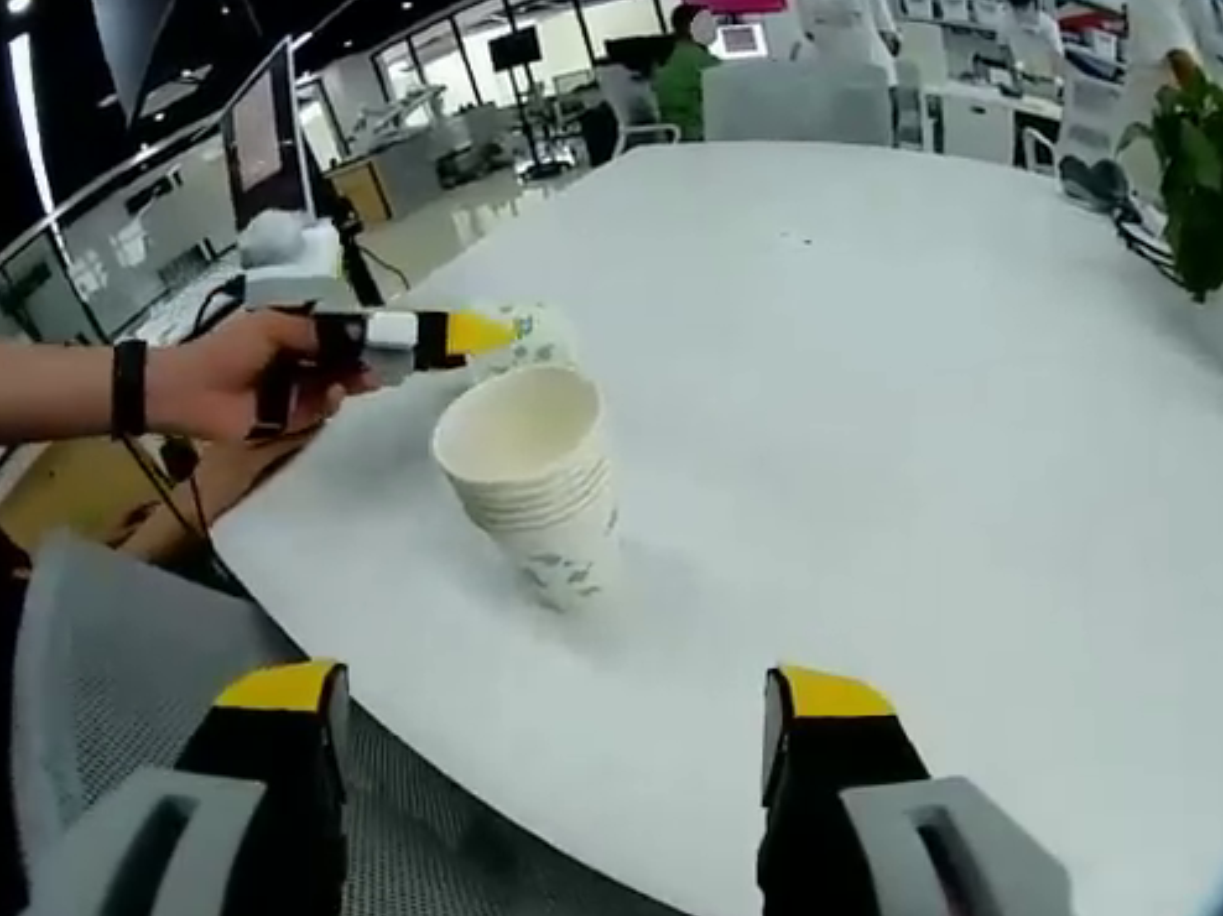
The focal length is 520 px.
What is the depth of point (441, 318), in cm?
32.1
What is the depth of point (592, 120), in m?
3.382
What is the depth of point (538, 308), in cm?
42.5
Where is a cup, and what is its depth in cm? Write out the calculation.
Position in the image: (518, 446)
Opposite edges: (490, 377), (606, 588)
Span in pixels = sqrt((606 - 490)**2 + (588 - 377)**2) = 241 px
Real span ~ 12.2 cm
Distance from the camera = focal length * real span / span in pixels = 520 * 12.2 / 241 = 26.3 cm
